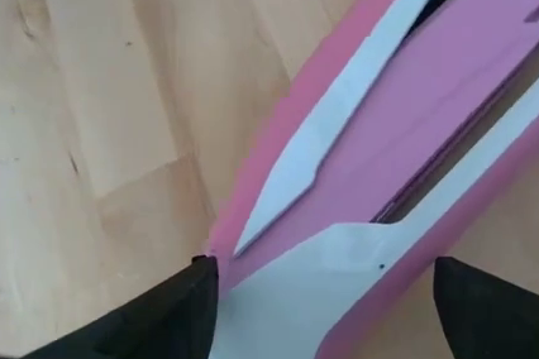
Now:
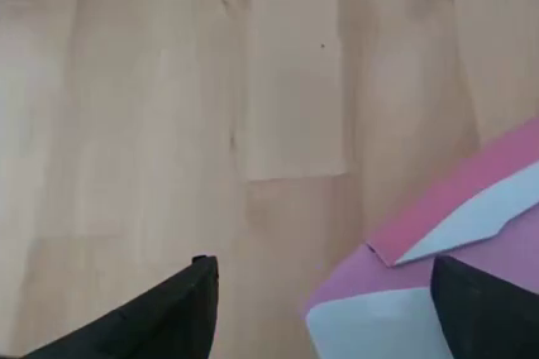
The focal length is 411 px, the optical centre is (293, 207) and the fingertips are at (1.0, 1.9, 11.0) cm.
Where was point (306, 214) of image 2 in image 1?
[156, 208]
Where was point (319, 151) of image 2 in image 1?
[151, 145]
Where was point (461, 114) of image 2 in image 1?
[267, 62]
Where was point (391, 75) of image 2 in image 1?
[197, 48]
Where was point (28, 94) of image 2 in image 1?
out of view
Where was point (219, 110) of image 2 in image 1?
[53, 141]
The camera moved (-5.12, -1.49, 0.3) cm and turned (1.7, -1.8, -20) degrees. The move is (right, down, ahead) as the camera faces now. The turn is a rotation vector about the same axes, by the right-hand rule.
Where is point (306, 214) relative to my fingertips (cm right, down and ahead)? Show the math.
Same point in image 1: (156, 208)
Lens distortion: small
Without the rotation = (156, 208) rotated by (-1.7, 1.8, 20) degrees = (176, 176)
Parallax in x = 176 - 306 = -130 px
Pixels from centre = 176 - 293 = -117 px
Depth = (focal length × move right - pixels from centre × move ahead) / parallax = (411 × (-5.12) - (-117) × 0.3) / (-130) = (-2104.32 - (-35.1)) / (-130) = -2069.22 / (-130) = 15.9 cm
Right of the camera = (x - centre x) × depth / focal length = (306 - 293) × 15.9 / 411 = 0.5 cm
Down from the camera = (y - centre y) × depth / focal length = (214 - 207) × 15.9 / 411 = 0.3 cm
Offset = (right, down, depth) - fingertips = (0.5, 0.3, 15.9) - (1.0, 1.9, 11.0) = (-0.5, -1.6, 4.9) cm
If I closed now, would that point be between the fingertips? no
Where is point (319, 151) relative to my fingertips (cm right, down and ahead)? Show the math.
Same point in image 1: (151, 145)
Lens distortion: small
Without the rotation = (151, 145) rotated by (-1.7, 1.8, 20) degrees = (193, 116)
Parallax in x = 193 - 319 = -126 px
Pixels from centre = 193 - 293 = -100 px
Depth = (focal length × move right - pixels from centre × move ahead) / parallax = (411 × (-5.12) - (-100) × 0.3) / (-126) = (-2104.32 - (-30)) / (-126) = -2074.32 / (-126) = 16.5 cm
Right of the camera = (x - centre x) × depth / focal length = (319 - 293) × 16.5 / 411 = 1.0 cm
Down from the camera = (y - centre y) × depth / focal length = (151 - 207) × 16.5 / 411 = -2.2 cm
Offset = (right, down, depth) - fingertips = (1.0, -2.2, 16.5) - (1.0, 1.9, 11.0) = (0.0, -4.1, 5.5) cm
If I closed now, would that point be between the fingertips? no
